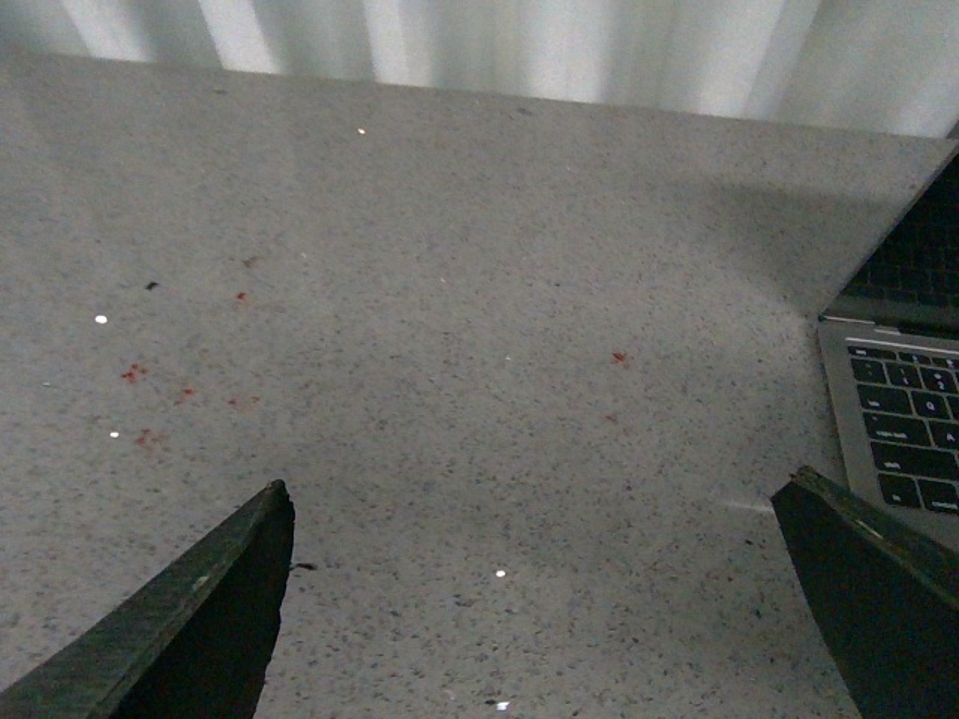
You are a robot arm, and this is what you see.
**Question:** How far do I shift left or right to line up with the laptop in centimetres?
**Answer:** Right: 24.7 cm.

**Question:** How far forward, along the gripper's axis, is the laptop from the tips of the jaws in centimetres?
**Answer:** 25.4 cm.

